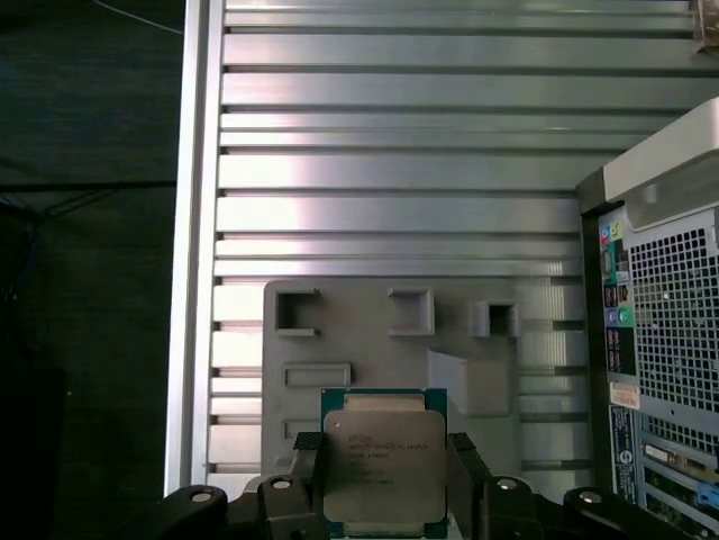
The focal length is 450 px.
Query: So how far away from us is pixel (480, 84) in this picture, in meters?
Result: Roughly 0.417m from the viewpoint.
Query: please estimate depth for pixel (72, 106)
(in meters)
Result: Roughly 1.303m from the viewpoint.
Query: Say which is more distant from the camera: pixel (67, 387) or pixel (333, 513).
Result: Pixel (67, 387) is more distant.
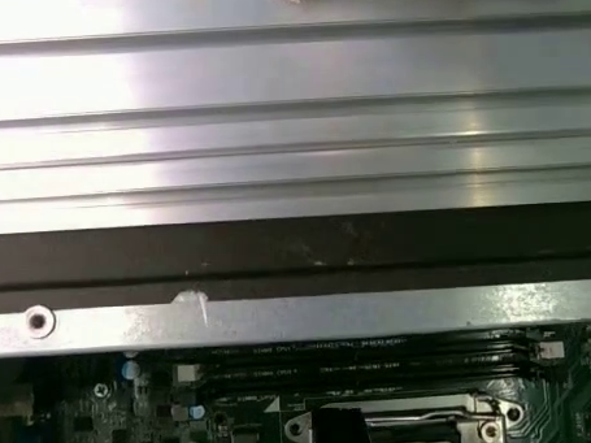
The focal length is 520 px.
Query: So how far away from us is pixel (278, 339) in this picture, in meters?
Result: Roughly 0.076m from the viewpoint.
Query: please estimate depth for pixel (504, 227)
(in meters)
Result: Roughly 0.076m from the viewpoint.
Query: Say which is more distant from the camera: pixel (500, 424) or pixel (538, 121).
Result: Pixel (538, 121) is more distant.
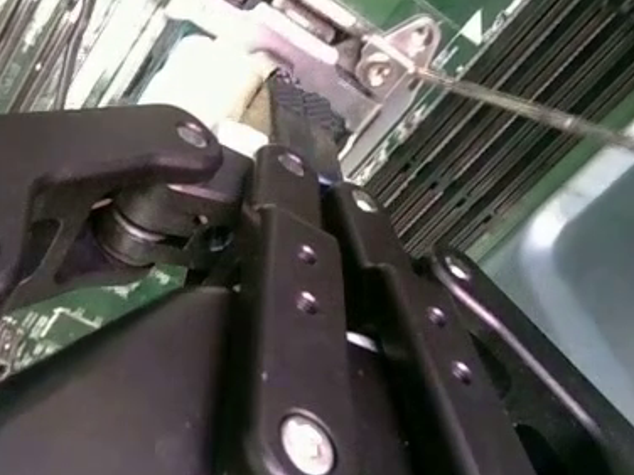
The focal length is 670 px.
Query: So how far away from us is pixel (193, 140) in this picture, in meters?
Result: Roughly 0.110m from the viewpoint.
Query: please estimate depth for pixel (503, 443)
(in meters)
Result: Roughly 0.081m from the viewpoint.
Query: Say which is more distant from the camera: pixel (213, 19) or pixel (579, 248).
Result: Pixel (579, 248) is more distant.
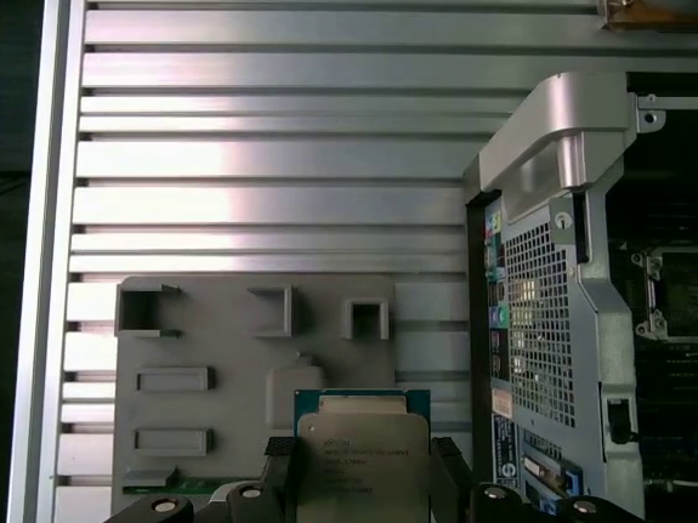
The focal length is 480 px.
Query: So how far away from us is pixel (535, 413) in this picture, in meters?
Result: Roughly 0.291m from the viewpoint.
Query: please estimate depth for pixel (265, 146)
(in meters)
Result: Roughly 0.404m from the viewpoint.
